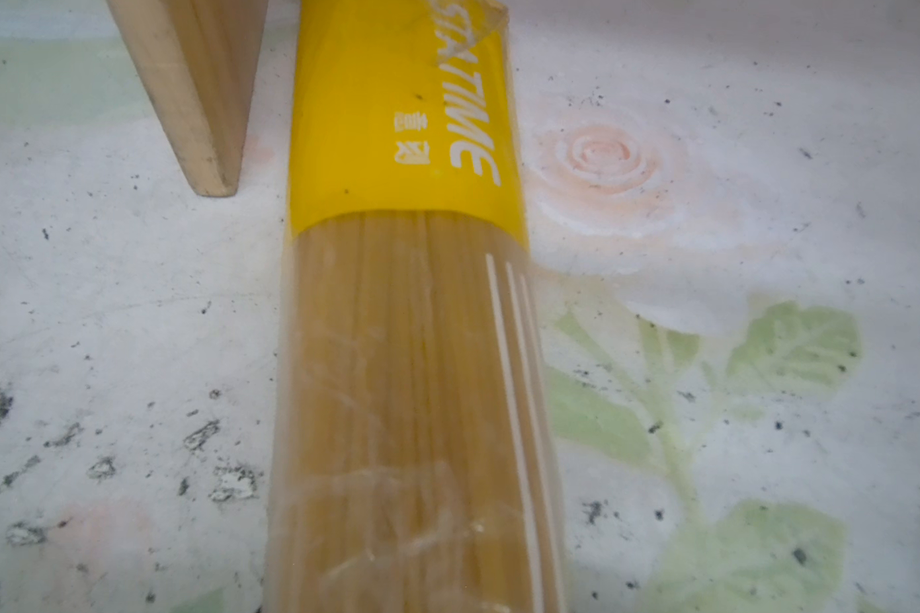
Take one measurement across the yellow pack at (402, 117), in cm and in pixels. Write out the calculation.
True span ~ 6.8 cm
Edge pixels: (293, 117), (511, 117)
Span in the image = 511 - 293 = 218 px
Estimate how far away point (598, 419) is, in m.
0.126
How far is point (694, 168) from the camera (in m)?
0.176
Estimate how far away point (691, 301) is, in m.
0.147
